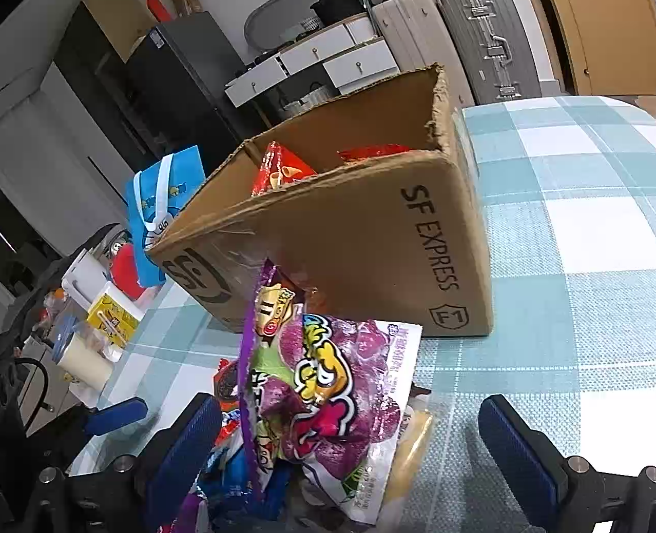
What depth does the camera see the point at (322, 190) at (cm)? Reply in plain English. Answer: Looking through the camera, the point at (322, 190) is about 11.8 centimeters away.
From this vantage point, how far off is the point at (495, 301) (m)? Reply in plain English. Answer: The distance from the camera to the point at (495, 301) is 0.168 meters.
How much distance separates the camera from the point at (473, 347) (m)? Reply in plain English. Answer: From where the picture was taken, the point at (473, 347) is about 0.155 meters away.
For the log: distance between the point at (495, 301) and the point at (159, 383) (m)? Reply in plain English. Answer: The distance separating the point at (495, 301) and the point at (159, 383) is roughly 0.320 meters.
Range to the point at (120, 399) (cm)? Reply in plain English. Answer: In this image, the depth of the point at (120, 399) is roughly 30.7 centimeters.
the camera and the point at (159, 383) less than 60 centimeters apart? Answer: Yes.
